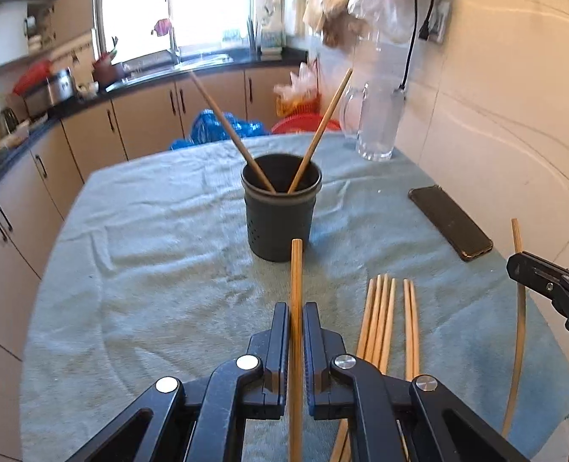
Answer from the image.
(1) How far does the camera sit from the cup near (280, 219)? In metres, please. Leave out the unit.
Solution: 0.255
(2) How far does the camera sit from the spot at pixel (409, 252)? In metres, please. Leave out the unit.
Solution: 0.313
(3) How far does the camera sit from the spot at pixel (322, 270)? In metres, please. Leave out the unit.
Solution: 0.293
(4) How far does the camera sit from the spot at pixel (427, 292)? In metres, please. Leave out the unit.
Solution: 0.268
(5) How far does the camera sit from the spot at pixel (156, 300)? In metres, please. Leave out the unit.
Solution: 0.256
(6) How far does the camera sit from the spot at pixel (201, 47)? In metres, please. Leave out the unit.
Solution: 1.451
